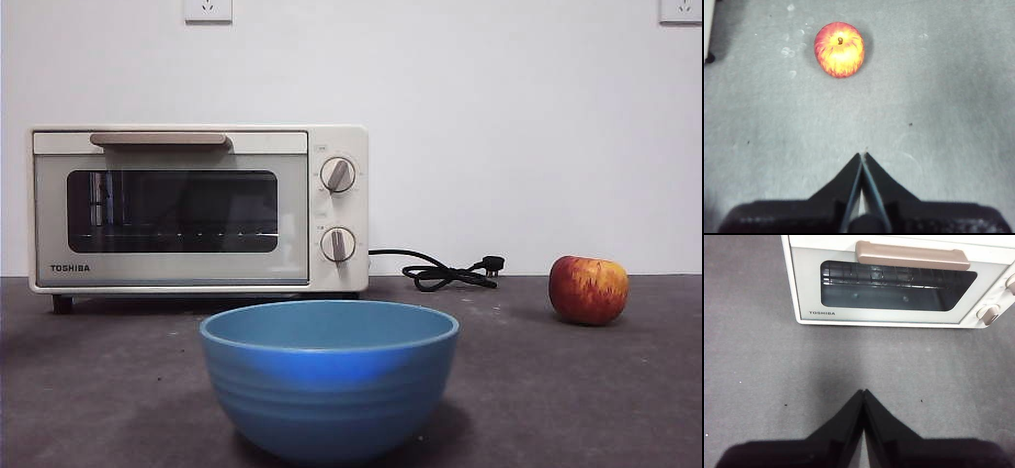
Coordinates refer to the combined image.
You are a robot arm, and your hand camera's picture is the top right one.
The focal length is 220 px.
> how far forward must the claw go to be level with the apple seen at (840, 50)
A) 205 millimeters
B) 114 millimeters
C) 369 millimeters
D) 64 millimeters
A
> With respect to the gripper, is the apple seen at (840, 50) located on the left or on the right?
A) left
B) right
A
